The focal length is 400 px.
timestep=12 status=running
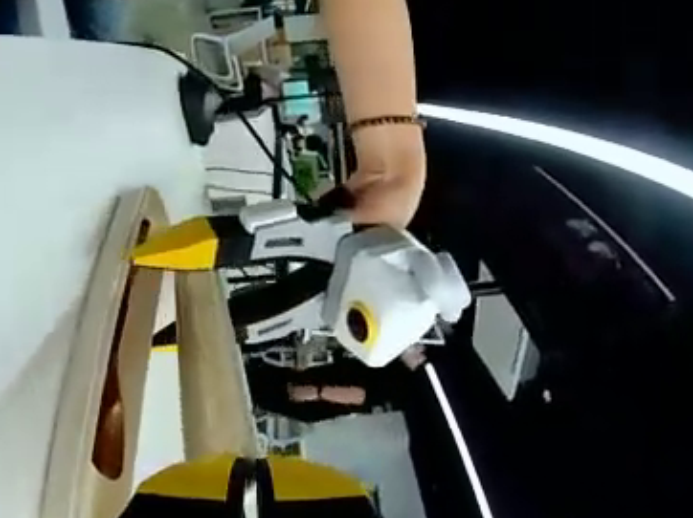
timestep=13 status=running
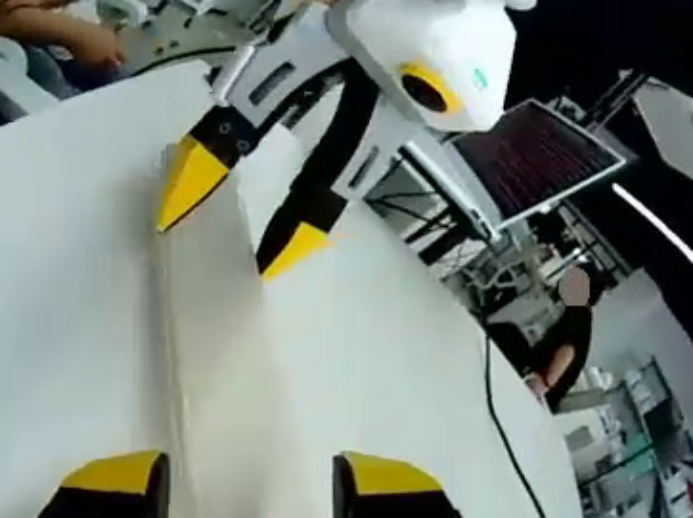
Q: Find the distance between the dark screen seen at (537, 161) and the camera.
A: roughly 23.8 in
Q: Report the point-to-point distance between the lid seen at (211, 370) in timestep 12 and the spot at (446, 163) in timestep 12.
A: roughly 170.0 in
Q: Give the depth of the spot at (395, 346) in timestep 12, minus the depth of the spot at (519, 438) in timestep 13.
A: -12.5 in
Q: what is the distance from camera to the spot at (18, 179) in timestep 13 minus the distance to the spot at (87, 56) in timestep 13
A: roughly -13.4 in
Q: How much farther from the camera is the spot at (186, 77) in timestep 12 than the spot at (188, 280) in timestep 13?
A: 10.2 in
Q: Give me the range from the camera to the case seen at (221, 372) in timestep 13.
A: roughly 6.3 in
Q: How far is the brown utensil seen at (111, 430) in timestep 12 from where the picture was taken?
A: roughly 6.4 in
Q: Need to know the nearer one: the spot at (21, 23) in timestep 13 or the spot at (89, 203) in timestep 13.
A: the spot at (89, 203) in timestep 13
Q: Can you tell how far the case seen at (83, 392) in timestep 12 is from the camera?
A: roughly 6.0 in
